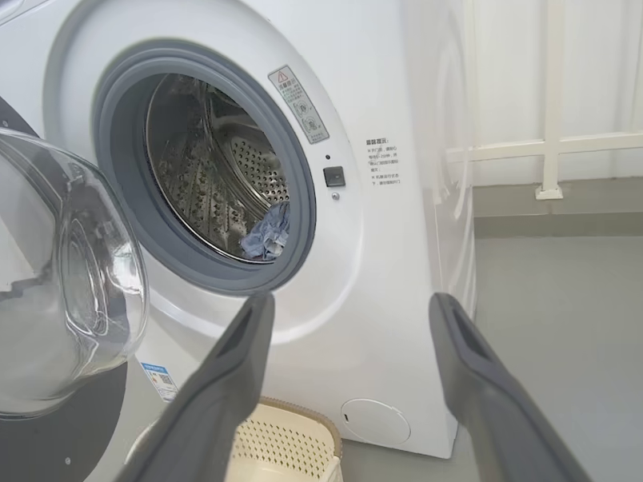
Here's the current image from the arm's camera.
Range to the white railing at (629,140) in centimetres? Digits only.

106.8

Pick the nearer of the spot at (252,252) and the spot at (553,13).

spot at (252,252)

What's the as-the-crow-flies distance from the white railing at (629,140) to the spot at (207,212) in centimetres? Digits only.

114.5

Work out how far the spot at (346,216) is from the camera's viewpoint. In centimetres, please. Digits only.

45.6

For my depth test, please say which of the spot at (207,212) and the spot at (573,262) is the farther object.

spot at (573,262)

Along the viewing direction, how far away is the spot at (55,135) in centimetres? Digits only.

58.2

